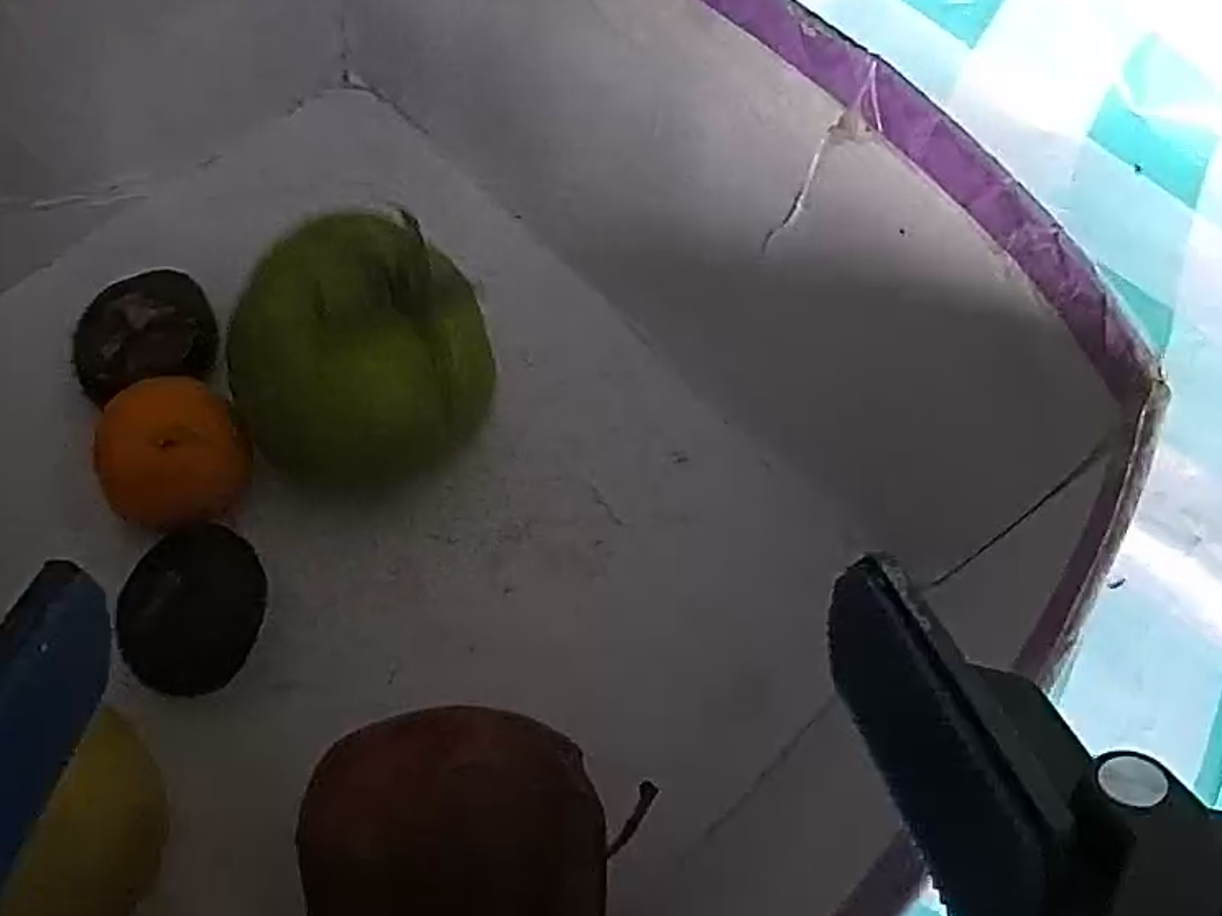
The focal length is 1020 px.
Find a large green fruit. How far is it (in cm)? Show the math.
Position in the image: (361, 352)
Opposite edges: (320, 216), (391, 483)
Size in the image = √((391 − 320)² + (483 − 216)²) = 276 px
Physical size ≈ 6.3 cm
Distance from the camera = focal length × physical size ÷ size in the image = 1020 × 6.3 ÷ 276 = 23.3 cm
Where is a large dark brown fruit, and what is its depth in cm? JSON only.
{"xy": [451, 828], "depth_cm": 16.2}
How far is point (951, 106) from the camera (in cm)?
33.9
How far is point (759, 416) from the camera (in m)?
0.259
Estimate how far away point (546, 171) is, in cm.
27.9
